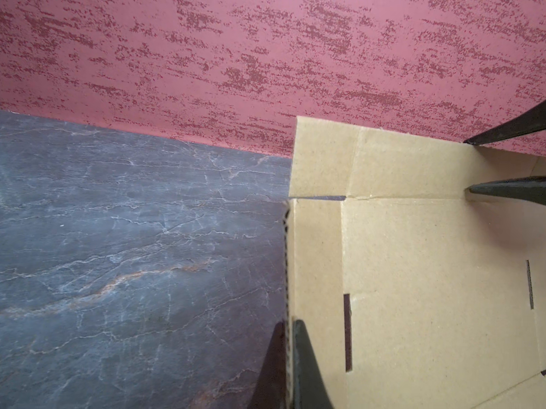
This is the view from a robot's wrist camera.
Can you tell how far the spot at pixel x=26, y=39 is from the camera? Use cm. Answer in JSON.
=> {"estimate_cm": 36.0}
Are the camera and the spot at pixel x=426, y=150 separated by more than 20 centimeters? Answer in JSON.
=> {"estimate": false}
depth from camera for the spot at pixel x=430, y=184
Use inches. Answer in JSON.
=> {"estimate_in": 5.6}
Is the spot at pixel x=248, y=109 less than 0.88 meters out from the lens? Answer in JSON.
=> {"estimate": true}
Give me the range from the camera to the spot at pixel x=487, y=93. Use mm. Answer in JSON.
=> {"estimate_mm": 397}
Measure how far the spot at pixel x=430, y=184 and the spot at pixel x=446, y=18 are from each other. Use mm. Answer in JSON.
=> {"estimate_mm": 361}
